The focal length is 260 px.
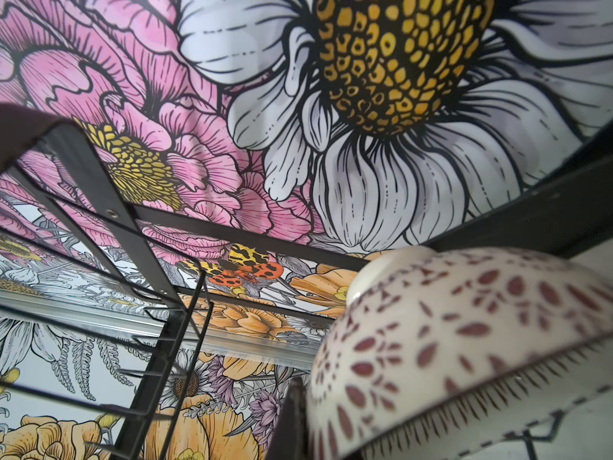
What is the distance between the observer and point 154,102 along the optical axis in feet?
0.553

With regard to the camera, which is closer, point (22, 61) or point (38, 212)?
point (22, 61)

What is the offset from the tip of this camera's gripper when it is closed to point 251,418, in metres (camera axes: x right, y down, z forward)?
(-0.124, 0.339, 0.466)

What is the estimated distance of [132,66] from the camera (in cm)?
15.3

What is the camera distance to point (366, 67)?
0.134 metres

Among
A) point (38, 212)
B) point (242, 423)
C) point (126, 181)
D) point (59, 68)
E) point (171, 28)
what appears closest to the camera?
point (171, 28)

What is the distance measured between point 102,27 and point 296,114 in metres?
0.105

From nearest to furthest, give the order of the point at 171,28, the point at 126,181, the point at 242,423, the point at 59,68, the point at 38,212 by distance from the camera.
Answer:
the point at 171,28 → the point at 59,68 → the point at 126,181 → the point at 38,212 → the point at 242,423

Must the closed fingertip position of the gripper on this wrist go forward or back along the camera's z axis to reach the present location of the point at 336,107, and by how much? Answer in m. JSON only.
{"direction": "forward", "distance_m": 0.060}

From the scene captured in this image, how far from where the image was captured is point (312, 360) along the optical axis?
0.623 metres

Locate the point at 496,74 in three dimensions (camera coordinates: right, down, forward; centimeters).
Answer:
(9.3, -7.0, 12.7)

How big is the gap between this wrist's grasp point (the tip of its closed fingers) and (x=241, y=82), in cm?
14.9

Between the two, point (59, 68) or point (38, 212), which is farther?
point (38, 212)

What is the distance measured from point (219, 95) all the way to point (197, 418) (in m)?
0.621

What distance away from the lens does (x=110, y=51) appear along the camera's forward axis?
14.9cm

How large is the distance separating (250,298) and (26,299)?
1.784 feet

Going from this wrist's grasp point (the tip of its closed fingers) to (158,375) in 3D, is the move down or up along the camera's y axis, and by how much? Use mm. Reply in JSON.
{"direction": "down", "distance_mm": 59}

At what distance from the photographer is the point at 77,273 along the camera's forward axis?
0.438 meters

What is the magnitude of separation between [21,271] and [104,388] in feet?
0.876

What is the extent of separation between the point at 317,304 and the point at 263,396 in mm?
334

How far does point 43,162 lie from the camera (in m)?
0.232

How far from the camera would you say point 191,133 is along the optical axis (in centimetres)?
18.2

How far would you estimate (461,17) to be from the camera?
114 millimetres

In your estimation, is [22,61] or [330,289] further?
[330,289]

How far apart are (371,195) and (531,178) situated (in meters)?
0.103

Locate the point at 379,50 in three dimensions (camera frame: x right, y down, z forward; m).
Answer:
(0.035, -0.080, 0.127)

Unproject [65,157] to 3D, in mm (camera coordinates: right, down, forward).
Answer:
(-86, -24, 95)
